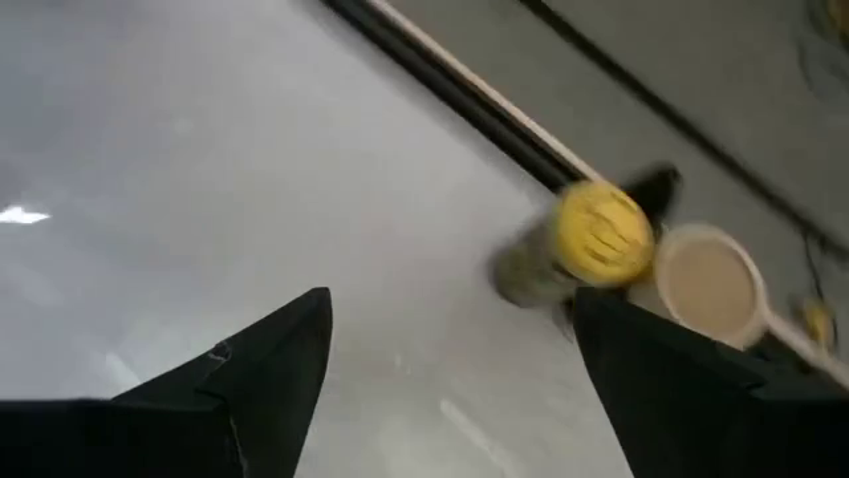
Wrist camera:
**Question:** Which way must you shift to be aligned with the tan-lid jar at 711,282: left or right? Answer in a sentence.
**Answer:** For the tan-lid jar at 711,282, it's right.

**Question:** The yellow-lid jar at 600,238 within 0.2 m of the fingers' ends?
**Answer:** Yes

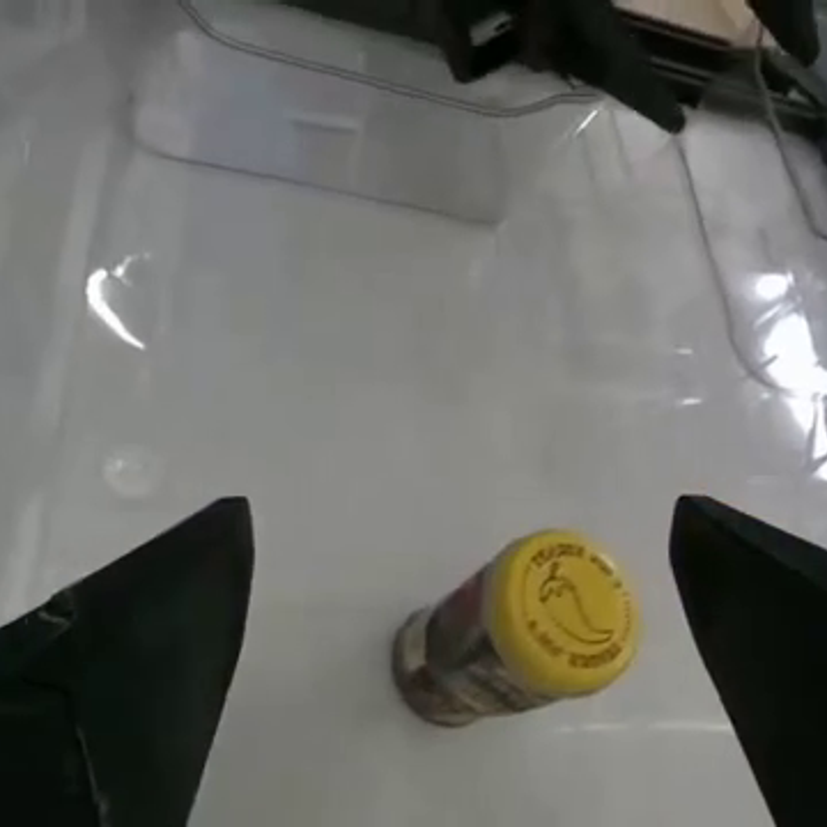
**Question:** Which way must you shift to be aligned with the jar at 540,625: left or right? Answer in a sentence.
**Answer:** For the jar at 540,625, it's right.

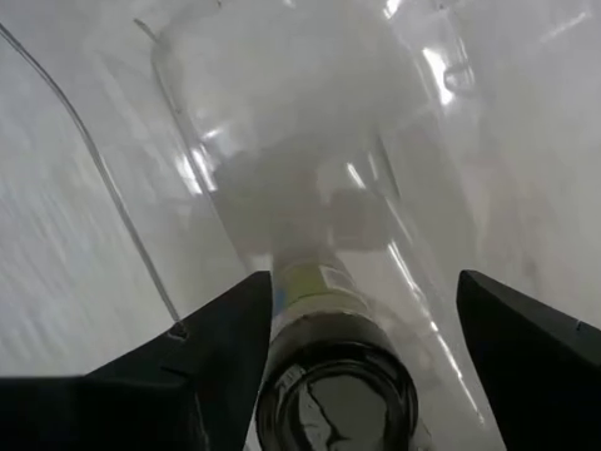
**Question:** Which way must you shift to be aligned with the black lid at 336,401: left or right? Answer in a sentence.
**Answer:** For the black lid at 336,401, it's left.

